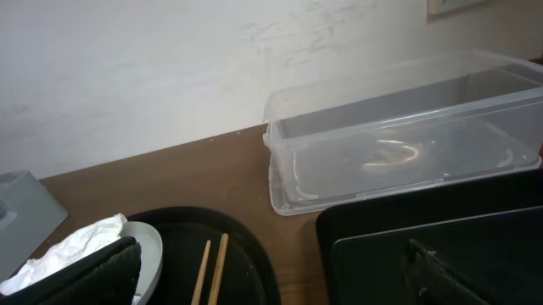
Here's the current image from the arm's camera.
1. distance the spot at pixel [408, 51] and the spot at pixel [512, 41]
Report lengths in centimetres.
21.2 cm.
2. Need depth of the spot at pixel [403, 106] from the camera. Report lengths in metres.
0.474 m.
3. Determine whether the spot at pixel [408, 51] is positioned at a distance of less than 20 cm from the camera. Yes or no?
No.
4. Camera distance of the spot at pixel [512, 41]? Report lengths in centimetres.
55.6 cm.
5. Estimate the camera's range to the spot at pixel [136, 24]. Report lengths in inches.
20.6 in.
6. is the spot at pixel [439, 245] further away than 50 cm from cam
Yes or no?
No.
